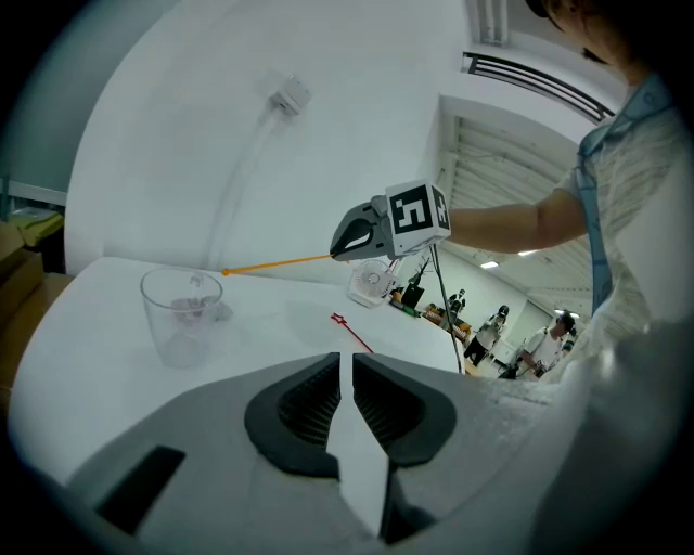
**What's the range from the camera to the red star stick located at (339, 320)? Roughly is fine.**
About 17 inches.

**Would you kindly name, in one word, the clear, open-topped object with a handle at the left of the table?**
Mug

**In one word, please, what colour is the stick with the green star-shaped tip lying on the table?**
Red

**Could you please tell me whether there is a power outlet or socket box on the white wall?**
Yes, there is.

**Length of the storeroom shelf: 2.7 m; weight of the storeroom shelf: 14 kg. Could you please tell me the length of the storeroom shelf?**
2.7 m

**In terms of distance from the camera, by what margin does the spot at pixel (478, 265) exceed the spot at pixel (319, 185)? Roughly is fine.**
141 inches more distance.

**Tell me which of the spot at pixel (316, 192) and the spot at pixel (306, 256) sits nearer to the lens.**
The spot at pixel (316, 192) is closer.

